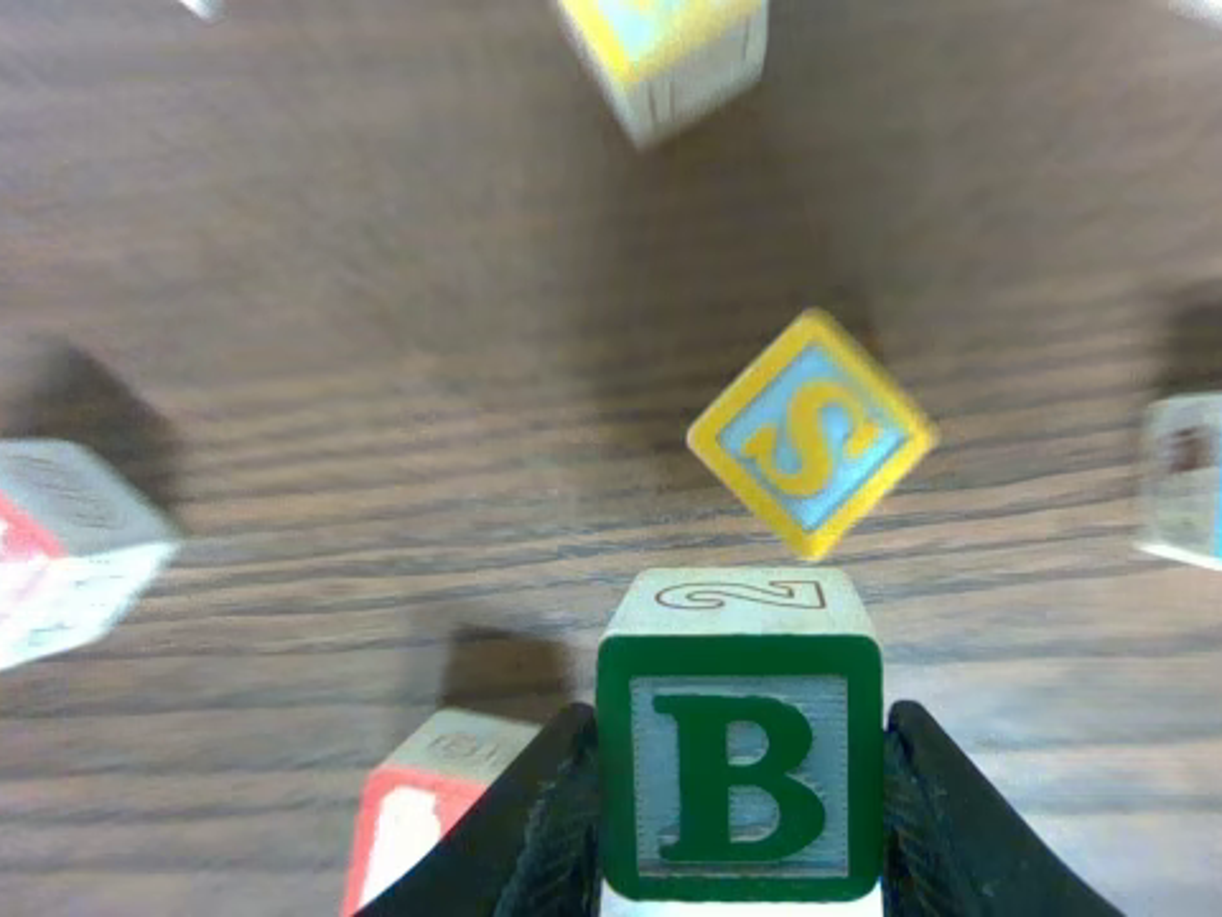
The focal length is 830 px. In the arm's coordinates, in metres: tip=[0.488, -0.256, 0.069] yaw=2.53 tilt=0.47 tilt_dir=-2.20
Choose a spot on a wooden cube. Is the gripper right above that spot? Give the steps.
Wooden cube: pixel (739, 701)
Where the gripper would land: (718, 751)
Error right in the picture ~ 0.002 m
Error up in the picture ~ 0.010 m
Picture right, in the arm's axes = (cos(yaw), sin(yaw)) = (cos(2.53), sin(2.53)) = (-0.819, 0.574)
Picture up, in the arm's axes = (-sin(yaw), cos(yaw)) = (-0.574, -0.819)
Move = error right * picture right + error up * picture up = 0.002 * (-0.819, 0.574) + 0.010 * (-0.574, -0.819) = (-0.007, -0.007) m
Target = tip + move = (0.488, -0.256) + (-0.007, -0.007) = (0.481, -0.263) m
Length of the move = sqrt((-0.007)**2 + (-0.007)**2) = 0.010 m
Lined up (within 0.02 m)? 0.010 < 0.02, so yes
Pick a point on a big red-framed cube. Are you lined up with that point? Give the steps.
Big red-framed cube: pixel (434, 775)
Where the gripper would land: (718, 751)
Error right in the picture ~ -0.047 m
Error up in the picture ~ -0.018 m
Picture right, in the arm's axes = (cos(yaw), sin(yaw)) = (cos(2.53), sin(2.53)) = (-0.819, 0.574)
Picture up, in the arm's axes = (-sin(yaw), cos(yaw)) = (-0.574, -0.819)
Move = error right * picture right + error up * picture up = -0.047 * (-0.819, 0.574) + (-0.018) * (-0.574, -0.819) = (0.049, -0.012) m
Target = tip + move = (0.488, -0.256) + (0.049, -0.012) = (0.537, -0.268) m
Length of the move = sqrt(0.049**2 + (-0.012)**2) = 0.050 m
Lined up (within 0.02 m)? 0.050 >= 0.02, so no
